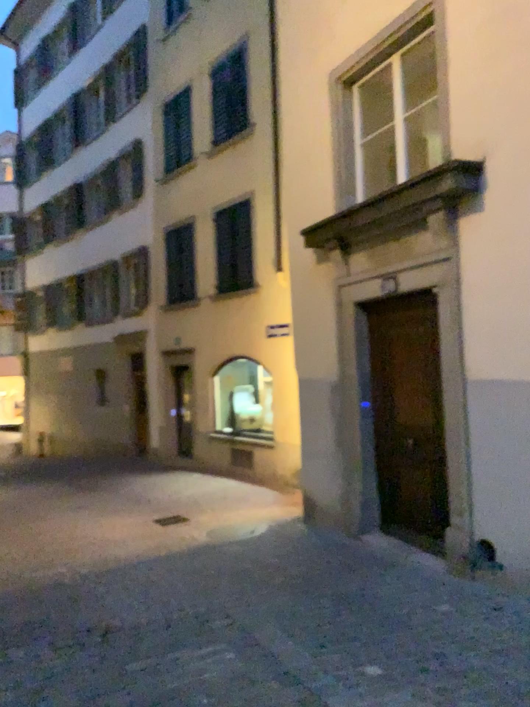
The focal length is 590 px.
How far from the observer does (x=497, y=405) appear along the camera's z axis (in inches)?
167

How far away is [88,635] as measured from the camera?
12.5 ft

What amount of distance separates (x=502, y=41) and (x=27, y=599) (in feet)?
17.6

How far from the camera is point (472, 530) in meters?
4.50

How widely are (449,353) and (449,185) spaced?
1291mm

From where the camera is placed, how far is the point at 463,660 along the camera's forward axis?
3.15 metres

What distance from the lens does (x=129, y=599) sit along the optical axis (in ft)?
14.5

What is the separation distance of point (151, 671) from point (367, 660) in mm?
1182

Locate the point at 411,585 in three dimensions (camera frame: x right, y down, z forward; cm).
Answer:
(108, 175, 432)

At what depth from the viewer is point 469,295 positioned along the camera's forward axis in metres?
4.45

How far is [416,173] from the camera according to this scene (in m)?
4.92

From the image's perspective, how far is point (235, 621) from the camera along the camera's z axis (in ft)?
12.7

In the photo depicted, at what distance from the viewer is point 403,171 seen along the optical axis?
4973 millimetres

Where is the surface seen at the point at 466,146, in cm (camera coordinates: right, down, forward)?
(154, -151, 449)

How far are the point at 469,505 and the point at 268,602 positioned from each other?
1691 millimetres

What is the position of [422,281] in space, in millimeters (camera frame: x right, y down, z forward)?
(1328, -536, 4961)
